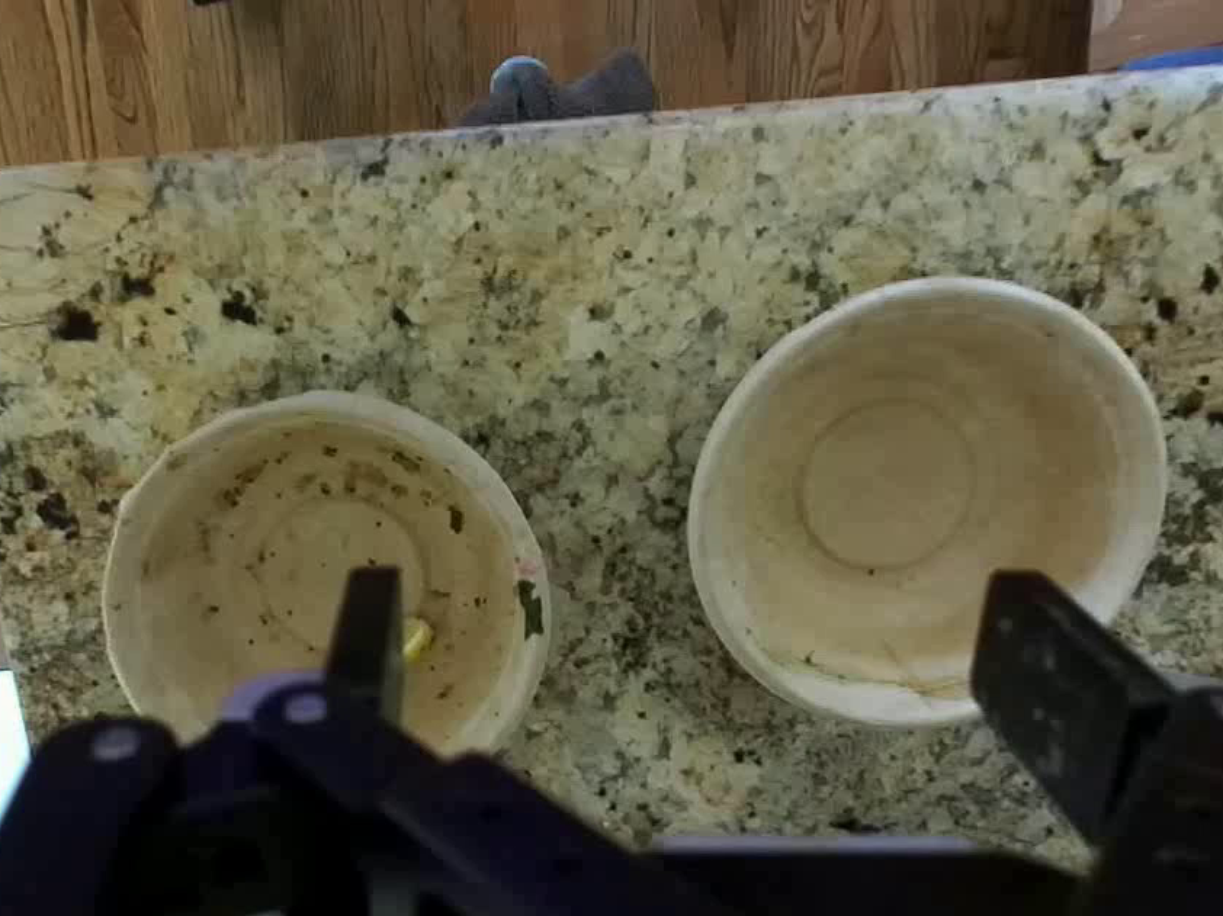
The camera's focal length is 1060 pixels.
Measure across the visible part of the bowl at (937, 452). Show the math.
Actual size ≈ 20.8 cm
Opposite edges: (722, 639), (1121, 351)
Size in pixels = sqrt((1121 - 722)^2 + (639 - 351)^2) = 492 px
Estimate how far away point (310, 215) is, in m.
0.497
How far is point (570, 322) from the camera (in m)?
0.510
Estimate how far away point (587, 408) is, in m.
0.522
